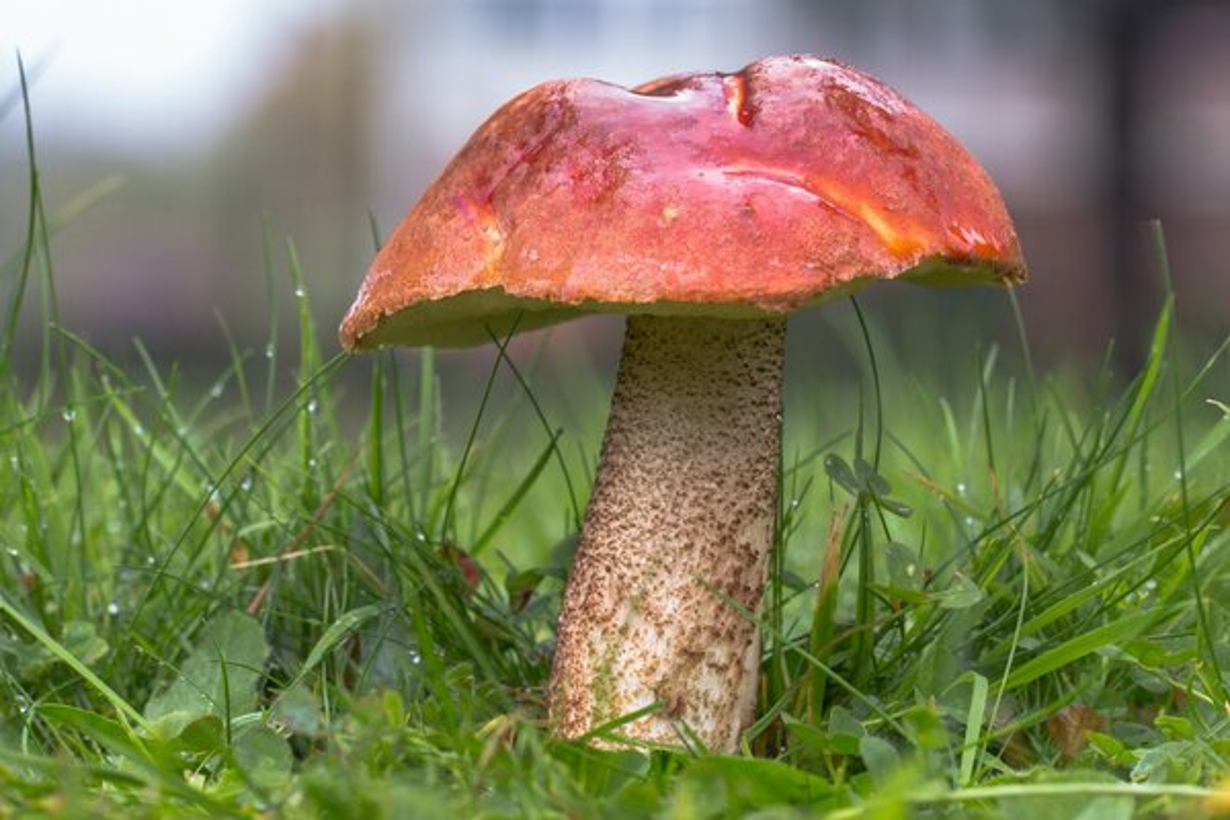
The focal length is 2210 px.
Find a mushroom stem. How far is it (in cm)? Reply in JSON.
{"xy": [675, 538], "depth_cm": 49.5}
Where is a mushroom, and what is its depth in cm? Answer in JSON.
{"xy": [698, 326], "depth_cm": 49.2}
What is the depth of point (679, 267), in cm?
43.6
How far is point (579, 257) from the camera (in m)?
0.443
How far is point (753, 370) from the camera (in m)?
0.496
